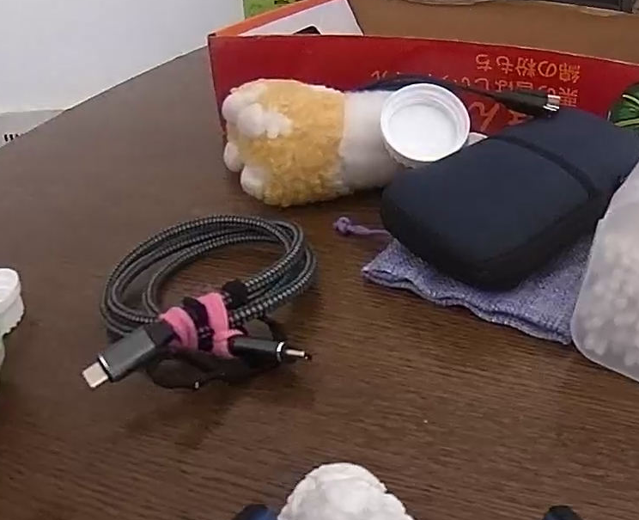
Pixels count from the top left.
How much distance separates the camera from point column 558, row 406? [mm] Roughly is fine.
196 millimeters, roughly.

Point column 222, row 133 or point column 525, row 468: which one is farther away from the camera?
It's point column 222, row 133.

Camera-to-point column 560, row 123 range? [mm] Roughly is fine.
Depth: 293 millimeters.

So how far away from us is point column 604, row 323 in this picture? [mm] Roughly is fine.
197 millimeters.

